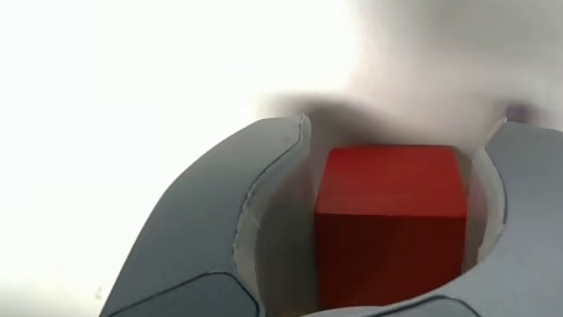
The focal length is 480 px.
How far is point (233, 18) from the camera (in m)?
0.15
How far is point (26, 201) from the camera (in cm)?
20.4
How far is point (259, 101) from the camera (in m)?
0.16
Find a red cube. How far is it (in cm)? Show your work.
Location: (391, 207)
Edges: (316, 229), (465, 219)
Size in pixels = sqrt((465 - 316)^2 + (229 - 219)^2) = 149 px
Actual size ≈ 3.7 cm
Depth = focal length * actual size / size in pixels = 480 * 3.7 / 149 = 11.9 cm
